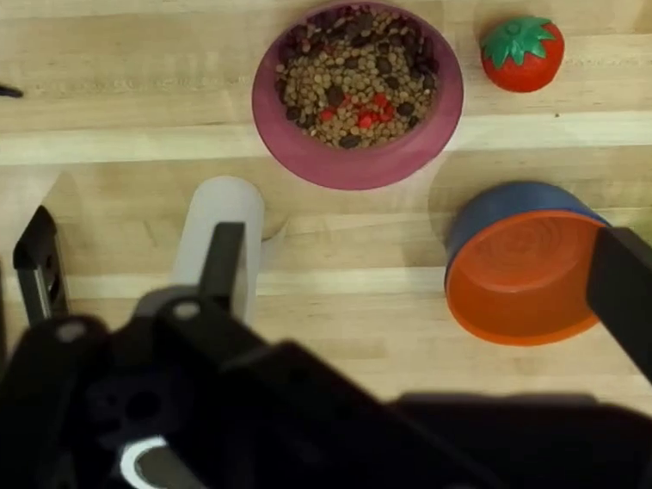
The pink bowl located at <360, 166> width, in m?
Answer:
approx. 0.119 m
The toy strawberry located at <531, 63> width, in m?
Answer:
approx. 0.044 m
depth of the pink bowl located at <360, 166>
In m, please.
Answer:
approx. 0.399 m
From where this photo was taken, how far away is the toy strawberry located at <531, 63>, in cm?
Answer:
approx. 34.6 cm
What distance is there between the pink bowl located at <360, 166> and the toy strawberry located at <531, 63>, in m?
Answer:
approx. 0.117 m
